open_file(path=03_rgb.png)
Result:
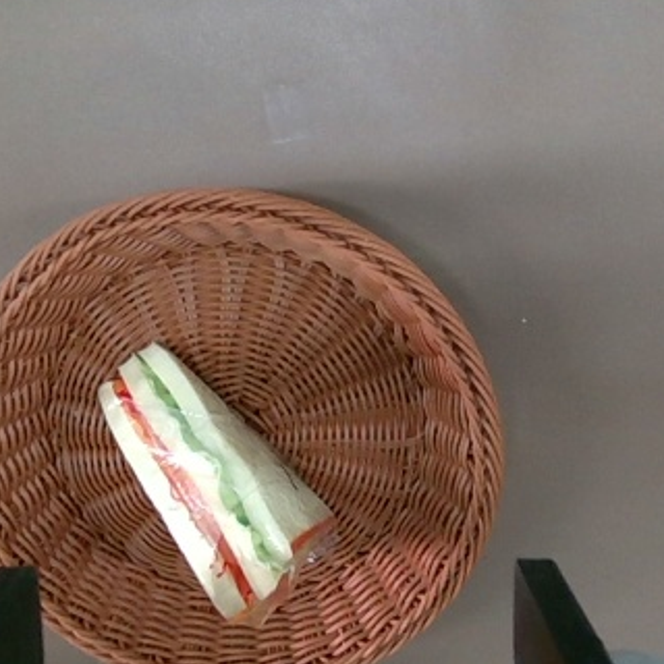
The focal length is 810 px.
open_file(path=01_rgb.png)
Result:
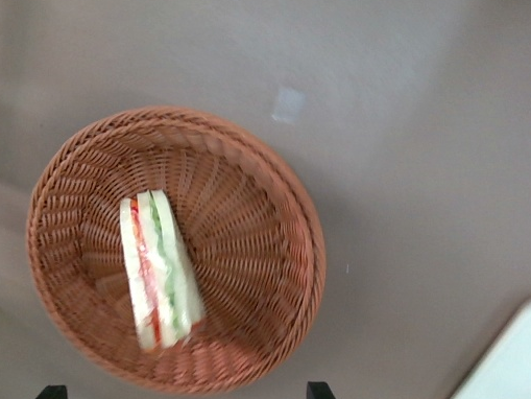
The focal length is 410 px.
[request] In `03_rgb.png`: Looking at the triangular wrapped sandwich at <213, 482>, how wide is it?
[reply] Approximately 6.4 centimetres.
